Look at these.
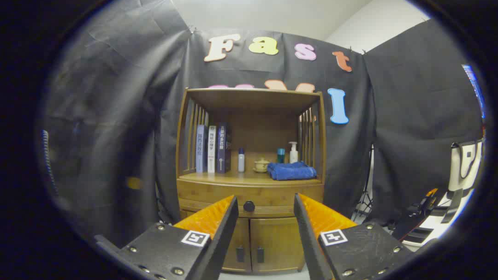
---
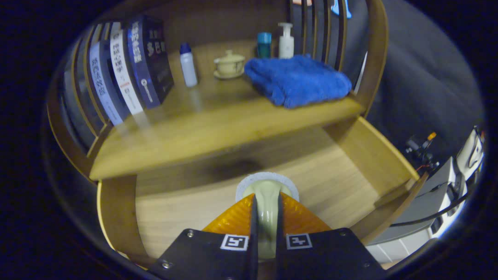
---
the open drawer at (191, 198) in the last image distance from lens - 24.1 cm.
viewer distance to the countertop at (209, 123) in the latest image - 21.7 cm.
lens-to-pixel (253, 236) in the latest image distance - 7.2 cm.
